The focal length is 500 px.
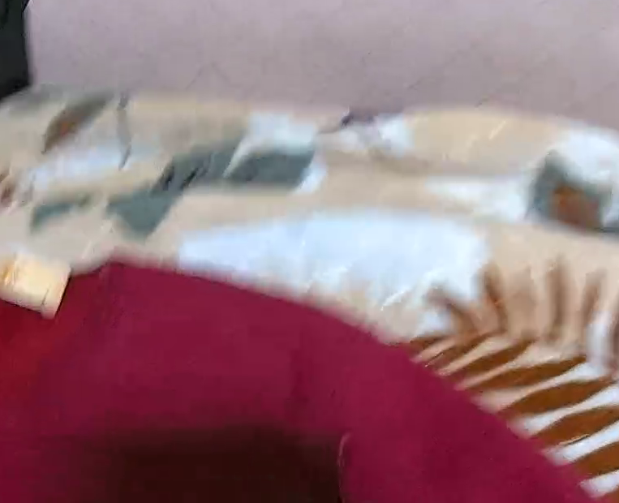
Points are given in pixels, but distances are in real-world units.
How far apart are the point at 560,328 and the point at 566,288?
0.060ft

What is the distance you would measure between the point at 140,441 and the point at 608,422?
16.7cm

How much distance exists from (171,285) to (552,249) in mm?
160

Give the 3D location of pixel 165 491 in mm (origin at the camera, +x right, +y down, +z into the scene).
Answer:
(-43, 66, 127)

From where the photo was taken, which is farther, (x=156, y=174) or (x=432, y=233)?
(x=156, y=174)

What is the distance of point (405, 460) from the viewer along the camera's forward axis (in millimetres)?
134

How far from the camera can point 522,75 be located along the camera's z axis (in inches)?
11.03

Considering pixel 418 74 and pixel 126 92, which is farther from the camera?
pixel 126 92

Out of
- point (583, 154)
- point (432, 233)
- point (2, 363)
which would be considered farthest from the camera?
point (583, 154)

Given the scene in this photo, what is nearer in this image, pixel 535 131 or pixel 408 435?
pixel 408 435

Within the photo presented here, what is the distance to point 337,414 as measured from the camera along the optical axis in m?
0.146

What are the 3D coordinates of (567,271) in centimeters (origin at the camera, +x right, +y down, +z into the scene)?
(11.1, 0.3, 19.8)

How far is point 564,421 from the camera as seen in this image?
0.157m

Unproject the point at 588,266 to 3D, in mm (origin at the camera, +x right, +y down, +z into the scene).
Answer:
(123, 0, 199)

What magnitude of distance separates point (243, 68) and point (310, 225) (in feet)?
0.516

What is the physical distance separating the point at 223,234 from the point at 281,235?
0.025 metres

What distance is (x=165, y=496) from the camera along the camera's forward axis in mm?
126

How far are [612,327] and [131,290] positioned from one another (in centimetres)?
20.5

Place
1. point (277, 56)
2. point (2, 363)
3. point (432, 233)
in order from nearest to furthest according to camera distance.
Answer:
point (2, 363), point (432, 233), point (277, 56)

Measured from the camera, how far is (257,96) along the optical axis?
0.316 metres

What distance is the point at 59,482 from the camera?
12.9cm

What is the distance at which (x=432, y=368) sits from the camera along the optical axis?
0.160 metres

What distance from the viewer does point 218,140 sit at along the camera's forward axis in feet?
1.010
